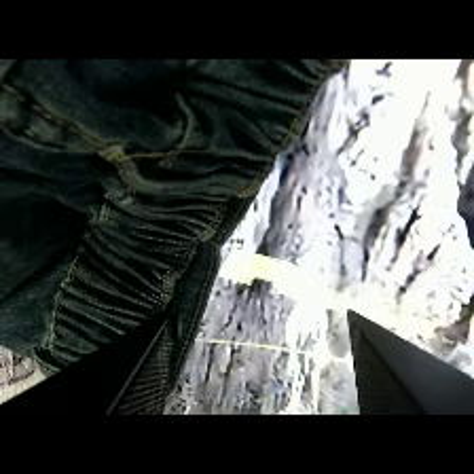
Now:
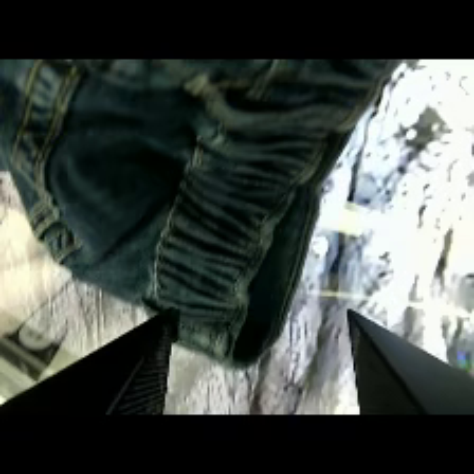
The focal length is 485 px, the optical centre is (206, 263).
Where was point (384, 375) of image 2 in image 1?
on the gripper
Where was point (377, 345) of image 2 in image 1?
on the gripper
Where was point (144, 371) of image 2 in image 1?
on the gripper
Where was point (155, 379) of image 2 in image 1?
on the gripper
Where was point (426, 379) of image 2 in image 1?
on the gripper
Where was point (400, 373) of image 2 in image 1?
on the gripper
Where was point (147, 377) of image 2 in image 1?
on the gripper
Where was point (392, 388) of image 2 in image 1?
on the gripper
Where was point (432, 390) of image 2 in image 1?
on the gripper
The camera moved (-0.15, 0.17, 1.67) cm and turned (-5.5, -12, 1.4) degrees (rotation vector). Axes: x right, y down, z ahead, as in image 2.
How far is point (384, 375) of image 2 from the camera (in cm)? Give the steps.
In image 1: it moves with the camera, so can't triangulate
Estimated depth: about 12.9 cm
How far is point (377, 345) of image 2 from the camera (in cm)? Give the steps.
In image 1: it moves with the camera, so can't triangulate
Estimated depth: about 13.3 cm
